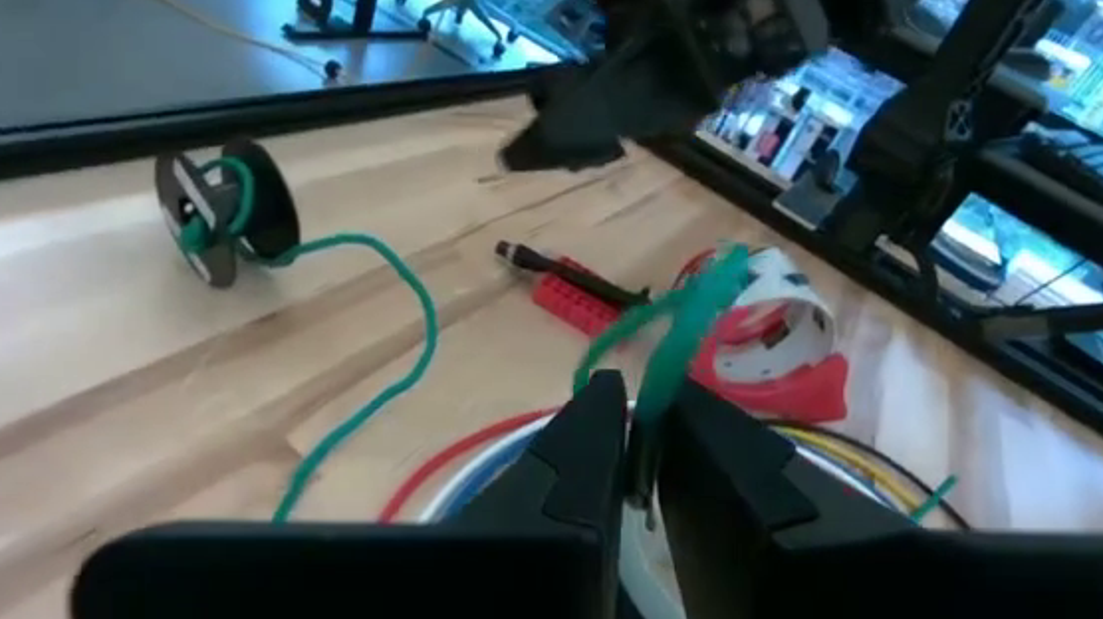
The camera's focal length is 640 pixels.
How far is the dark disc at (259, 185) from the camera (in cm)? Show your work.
Real size ≈ 5.7 cm
Opposite edges: (249, 141), (277, 257)
Apparent size = sqrt((277 - 249)^2 + (257 - 141)^2) = 119 px
Distance = focal length * real size / apparent size = 640 * 5.7 / 119 = 30.7 cm
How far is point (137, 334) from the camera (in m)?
0.28
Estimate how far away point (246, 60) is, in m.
2.30
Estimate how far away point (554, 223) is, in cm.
49.7
